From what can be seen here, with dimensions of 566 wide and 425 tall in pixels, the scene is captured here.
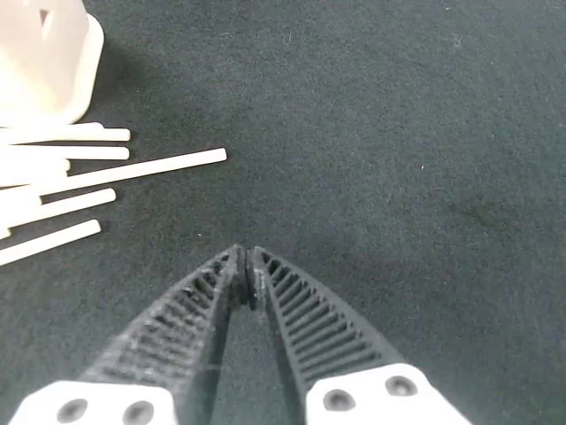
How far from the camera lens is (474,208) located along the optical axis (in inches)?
7.72

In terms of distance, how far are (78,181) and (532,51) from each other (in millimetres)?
259

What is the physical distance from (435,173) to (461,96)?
53 millimetres

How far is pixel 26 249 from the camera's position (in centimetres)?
16.6

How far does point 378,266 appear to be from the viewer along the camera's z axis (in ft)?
0.592

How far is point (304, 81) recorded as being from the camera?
212 millimetres

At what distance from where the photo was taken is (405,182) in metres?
0.197

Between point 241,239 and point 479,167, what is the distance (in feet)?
0.415

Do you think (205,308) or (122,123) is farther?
(122,123)

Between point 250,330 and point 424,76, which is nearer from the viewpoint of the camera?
point 250,330

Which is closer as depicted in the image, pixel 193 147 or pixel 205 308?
pixel 205 308

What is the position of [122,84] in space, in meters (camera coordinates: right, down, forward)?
(-0.077, -0.060, 0.199)

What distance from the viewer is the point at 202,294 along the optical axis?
0.110m

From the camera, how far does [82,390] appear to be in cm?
7.6

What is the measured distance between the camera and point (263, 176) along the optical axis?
0.623 ft

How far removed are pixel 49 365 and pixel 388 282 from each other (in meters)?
0.140

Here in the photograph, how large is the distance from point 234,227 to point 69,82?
0.322 ft

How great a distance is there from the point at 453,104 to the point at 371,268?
0.105 m

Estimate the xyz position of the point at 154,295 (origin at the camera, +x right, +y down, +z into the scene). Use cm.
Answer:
(-5.1, 3.6, 16.5)

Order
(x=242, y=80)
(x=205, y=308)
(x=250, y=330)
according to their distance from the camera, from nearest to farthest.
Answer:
(x=205, y=308), (x=250, y=330), (x=242, y=80)

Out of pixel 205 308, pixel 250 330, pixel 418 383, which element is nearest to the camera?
pixel 418 383

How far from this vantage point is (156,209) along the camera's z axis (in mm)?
178

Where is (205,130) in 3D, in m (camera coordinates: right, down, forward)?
(-0.035, -0.037, 0.195)
